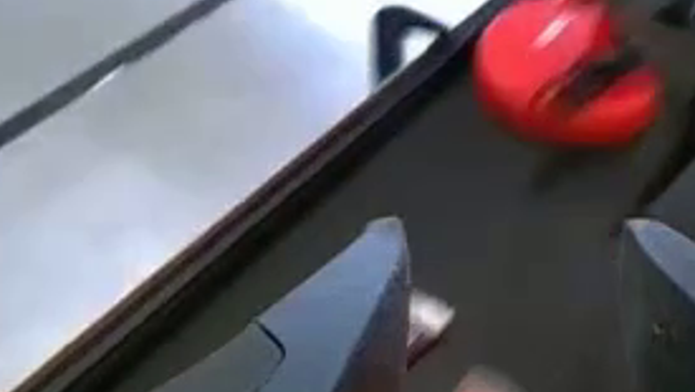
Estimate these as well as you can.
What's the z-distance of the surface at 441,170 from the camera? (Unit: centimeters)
54.8 cm

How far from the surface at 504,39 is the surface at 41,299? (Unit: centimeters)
120.8 cm

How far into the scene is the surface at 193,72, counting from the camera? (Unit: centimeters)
197.5 cm

